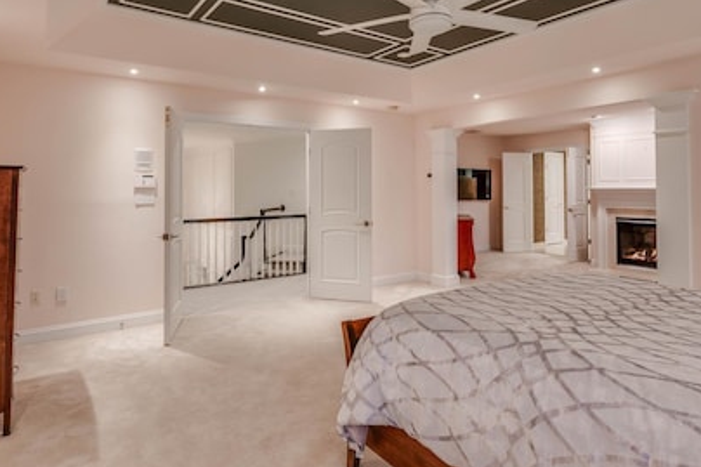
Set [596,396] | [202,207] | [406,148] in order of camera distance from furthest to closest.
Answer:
[202,207]
[406,148]
[596,396]

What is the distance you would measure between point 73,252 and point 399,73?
3.97 meters

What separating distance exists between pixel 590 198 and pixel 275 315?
4.93 m

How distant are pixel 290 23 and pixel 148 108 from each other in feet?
5.59

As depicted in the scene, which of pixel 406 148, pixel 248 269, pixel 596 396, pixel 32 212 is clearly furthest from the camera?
pixel 248 269

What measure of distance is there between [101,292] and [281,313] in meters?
1.75

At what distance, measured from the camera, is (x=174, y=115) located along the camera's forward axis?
164 inches

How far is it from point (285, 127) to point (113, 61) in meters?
2.03

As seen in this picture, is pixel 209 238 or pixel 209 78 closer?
pixel 209 78

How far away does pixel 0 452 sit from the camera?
2.51m

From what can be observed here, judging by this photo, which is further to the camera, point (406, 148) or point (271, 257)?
point (271, 257)

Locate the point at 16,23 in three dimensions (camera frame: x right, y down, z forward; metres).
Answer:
(-2.27, -1.43, 3.07)

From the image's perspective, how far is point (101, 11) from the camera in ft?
11.5

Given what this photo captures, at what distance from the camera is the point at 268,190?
920cm

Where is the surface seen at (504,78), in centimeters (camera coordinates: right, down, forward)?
(162, -164, 478)

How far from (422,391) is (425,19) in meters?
2.05

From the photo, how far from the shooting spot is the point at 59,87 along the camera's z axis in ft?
13.5

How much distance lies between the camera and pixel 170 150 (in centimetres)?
417

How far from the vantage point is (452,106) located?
6.09m

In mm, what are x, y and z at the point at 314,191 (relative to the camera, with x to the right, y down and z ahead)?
(-439, -539, 5786)

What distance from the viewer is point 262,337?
14.2 feet

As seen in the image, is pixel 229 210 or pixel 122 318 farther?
pixel 229 210

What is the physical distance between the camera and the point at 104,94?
433 centimetres
